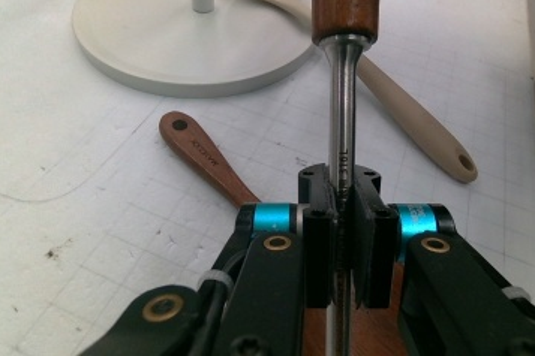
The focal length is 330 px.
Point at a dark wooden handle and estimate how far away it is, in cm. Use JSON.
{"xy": [345, 15], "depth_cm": 10.0}
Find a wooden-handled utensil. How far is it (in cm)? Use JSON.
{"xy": [378, 340], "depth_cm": 15.3}
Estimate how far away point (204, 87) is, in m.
0.234
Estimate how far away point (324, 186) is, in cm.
9.5
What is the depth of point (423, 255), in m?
0.067
